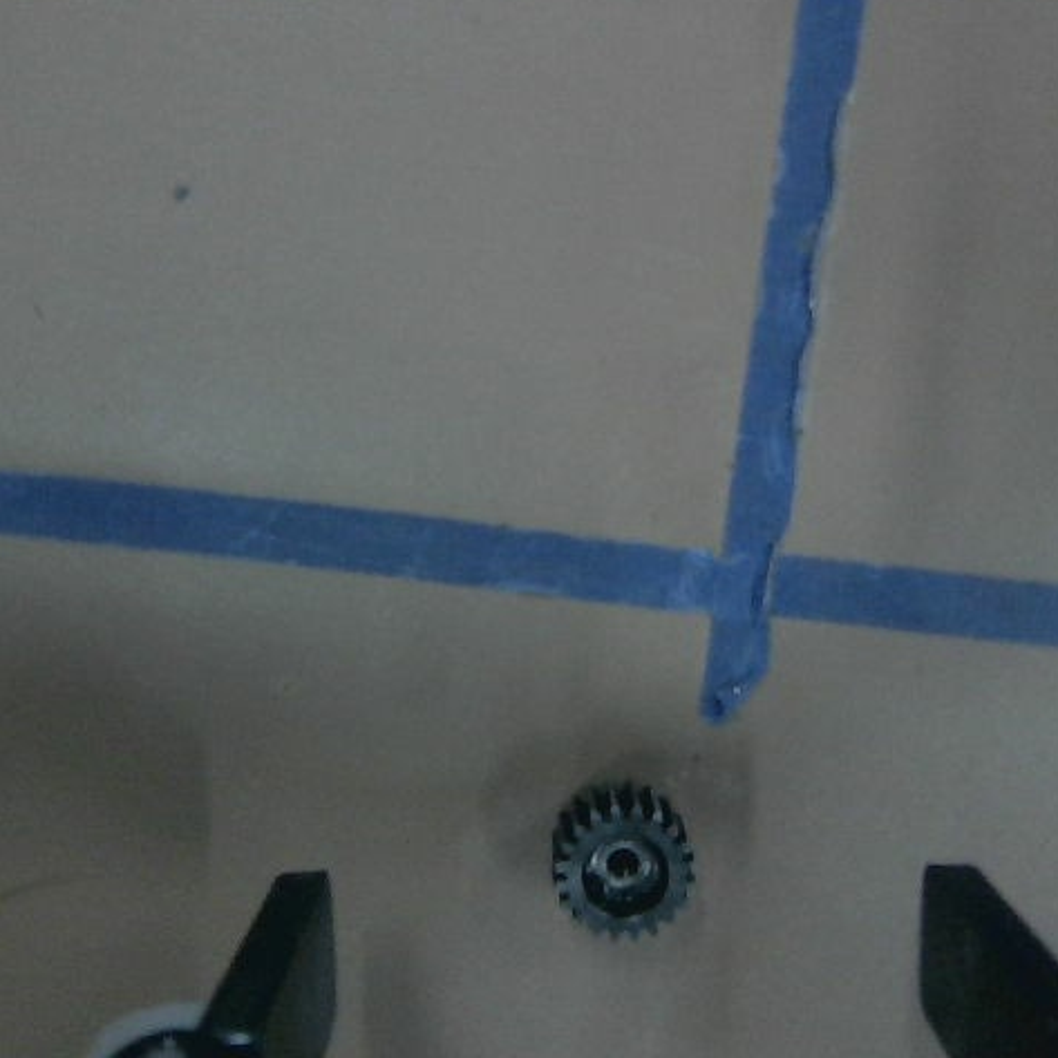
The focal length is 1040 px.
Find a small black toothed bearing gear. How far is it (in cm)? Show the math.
Pixel: (620, 844)
Edge pixels: (622, 783), (622, 933)
Size in the image = 933 - 783 = 150 px
Physical size: about 2.2 cm
Distance = focal length * physical size / size in the image = 1040 * 2.2 / 150 = 15.3 cm
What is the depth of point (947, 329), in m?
0.159
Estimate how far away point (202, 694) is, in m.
0.164
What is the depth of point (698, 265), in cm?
15.8
